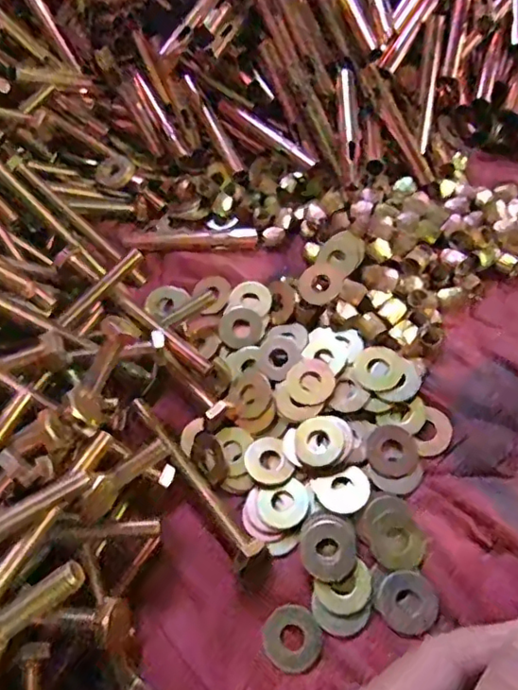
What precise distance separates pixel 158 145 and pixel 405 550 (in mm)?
287

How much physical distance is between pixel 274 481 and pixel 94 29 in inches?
12.53

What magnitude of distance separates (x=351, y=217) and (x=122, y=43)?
0.199 m

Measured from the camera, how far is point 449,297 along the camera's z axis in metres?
0.323

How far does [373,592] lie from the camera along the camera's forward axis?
0.853 ft

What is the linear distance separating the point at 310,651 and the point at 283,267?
200 mm

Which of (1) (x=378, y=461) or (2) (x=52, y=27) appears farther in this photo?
(2) (x=52, y=27)

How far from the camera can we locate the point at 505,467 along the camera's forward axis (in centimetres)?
27.9

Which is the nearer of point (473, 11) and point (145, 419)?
point (145, 419)

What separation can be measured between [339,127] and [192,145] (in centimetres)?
9.6

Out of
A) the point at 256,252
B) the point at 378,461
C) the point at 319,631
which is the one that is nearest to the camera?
the point at 319,631

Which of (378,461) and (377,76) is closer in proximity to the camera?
(378,461)

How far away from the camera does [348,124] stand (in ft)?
1.152

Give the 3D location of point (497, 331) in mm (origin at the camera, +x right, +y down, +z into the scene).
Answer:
(127, -8, 315)

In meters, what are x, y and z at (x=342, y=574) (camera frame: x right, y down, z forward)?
(0.037, 0.101, 0.264)

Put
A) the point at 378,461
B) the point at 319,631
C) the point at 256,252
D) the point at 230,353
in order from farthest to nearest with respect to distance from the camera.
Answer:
1. the point at 256,252
2. the point at 230,353
3. the point at 378,461
4. the point at 319,631

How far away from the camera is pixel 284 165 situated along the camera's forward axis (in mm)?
365

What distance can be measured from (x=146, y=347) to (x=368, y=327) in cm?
11.5

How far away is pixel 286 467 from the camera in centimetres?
28.5

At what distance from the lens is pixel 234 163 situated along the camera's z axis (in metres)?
0.367

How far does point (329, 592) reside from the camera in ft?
0.855

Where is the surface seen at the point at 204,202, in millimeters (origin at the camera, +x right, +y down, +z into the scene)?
(-35, -92, 373)

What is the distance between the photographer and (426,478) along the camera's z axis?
0.281 m
